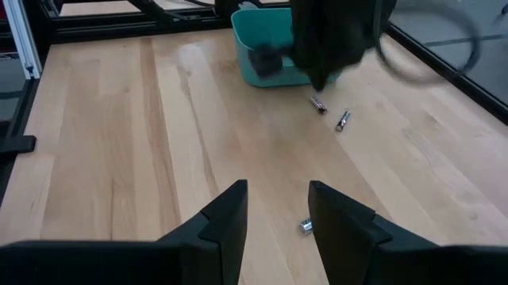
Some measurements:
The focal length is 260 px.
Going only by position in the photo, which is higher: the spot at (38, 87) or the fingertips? the spot at (38, 87)
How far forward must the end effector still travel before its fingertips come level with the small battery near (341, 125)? approx. 28.3 centimeters
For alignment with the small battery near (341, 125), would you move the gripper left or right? right
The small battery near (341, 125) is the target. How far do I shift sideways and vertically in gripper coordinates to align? 12.0 centimeters to the right, then 5.6 centimeters down
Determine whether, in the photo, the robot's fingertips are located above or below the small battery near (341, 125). below
